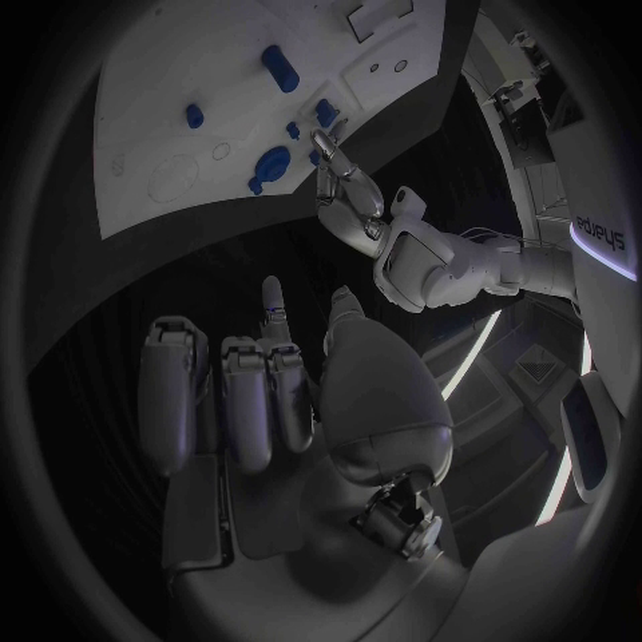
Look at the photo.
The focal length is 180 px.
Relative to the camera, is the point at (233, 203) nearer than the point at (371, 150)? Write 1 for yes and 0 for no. 1
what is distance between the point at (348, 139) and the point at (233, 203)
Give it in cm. approx. 25.7 cm
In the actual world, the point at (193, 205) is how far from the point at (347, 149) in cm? approx. 33.8 cm
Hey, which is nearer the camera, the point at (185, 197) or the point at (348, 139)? the point at (185, 197)
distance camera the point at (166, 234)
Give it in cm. approx. 21.0 cm
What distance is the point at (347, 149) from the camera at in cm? approx. 33.9 cm
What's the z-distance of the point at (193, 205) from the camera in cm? approx. 20.2 cm
